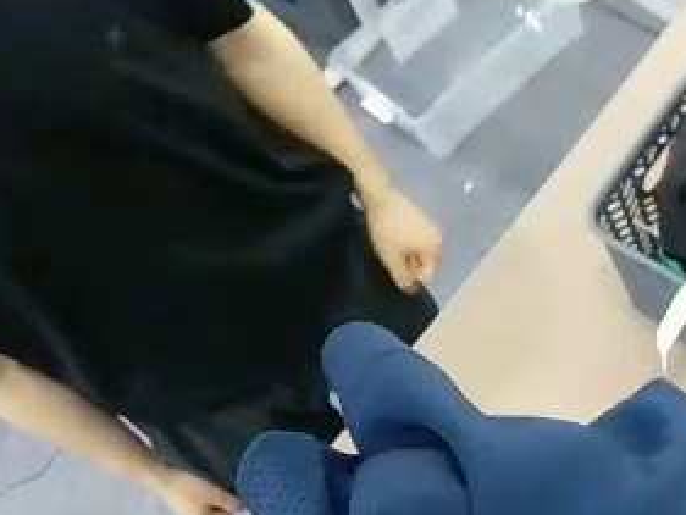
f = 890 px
[request] depth from camera for point (172, 125)
A: 71 cm B: 40 cm
[reply] A: 71 cm
[request] Tell me the distance from the viewpoint to point (577, 338).
A: 70 cm B: 33 cm C: 319 cm D: 150 cm
[reply] A: 70 cm
[request] From this vantage point, how far off is the person seen at (59, 120)?
A: 214 cm B: 116 cm C: 63 cm
[reply] C: 63 cm
[request] Estimate, in the real 3D scene, the distance from the person seen at (59, 120) to point (301, 57).
A: 29 cm B: 8 cm C: 15 cm
[reply] A: 29 cm
[request] What is the direct line distance between the white strip seen at (679, 323) and point (469, 145)?
A: 322 cm B: 147 cm
[reply] B: 147 cm
[request] Along the viewing direction, how far away is the white strip seen at (679, 323)?
A: 84 cm B: 126 cm C: 56 cm D: 190 cm
[reply] C: 56 cm
[request] I want to know how far point (84, 247) is from the camera.
A: 244 cm B: 70 cm C: 106 cm D: 161 cm
[reply] B: 70 cm
[request] Seen from the camera, which is farther off, point (301, 57) or point (15, 277)?
A: point (301, 57) B: point (15, 277)
[reply] A: point (301, 57)
